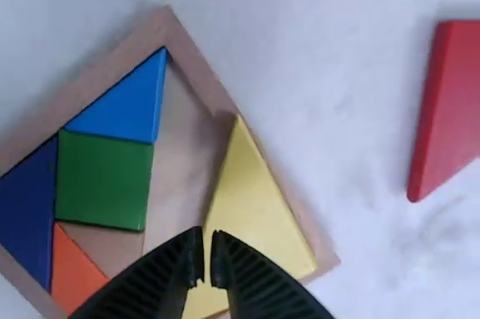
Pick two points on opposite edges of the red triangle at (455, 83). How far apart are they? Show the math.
True size ≈ 6.0 cm
Opposite edges: (441, 184), (464, 20)
Size in pixels = sqrt((464 - 441)^2 + (184 - 20)^2) = 166 px
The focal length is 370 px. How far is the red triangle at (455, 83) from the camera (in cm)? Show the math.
Depth = focal length * true size / size in pixels = 370 * 6.0 / 166 = 13.4 cm
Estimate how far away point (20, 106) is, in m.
0.142
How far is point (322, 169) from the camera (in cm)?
15.3
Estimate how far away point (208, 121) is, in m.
0.145
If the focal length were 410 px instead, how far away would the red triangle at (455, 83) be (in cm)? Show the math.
Depth = focal length * true size / size in pixels = 410 * 6.0 / 166 = 14.8 cm
